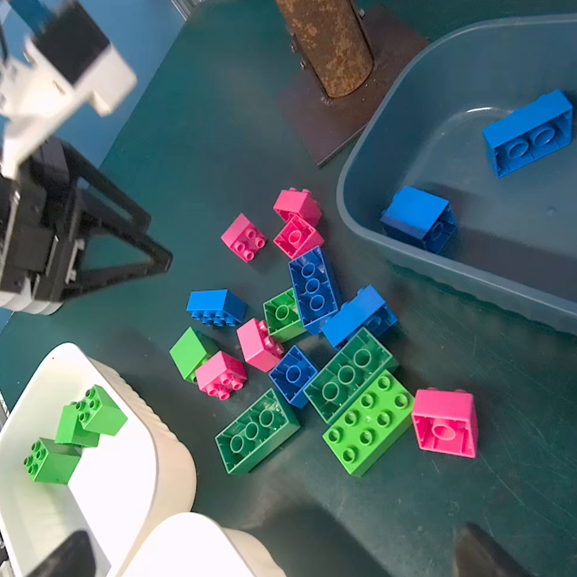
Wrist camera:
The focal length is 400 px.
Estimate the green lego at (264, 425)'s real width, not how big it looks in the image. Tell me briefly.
Probably around 1.5 in.
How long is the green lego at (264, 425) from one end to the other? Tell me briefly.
2.7 in, roughly.
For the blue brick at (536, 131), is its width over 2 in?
no
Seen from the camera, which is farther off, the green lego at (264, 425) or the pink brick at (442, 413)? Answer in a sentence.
That would be the green lego.
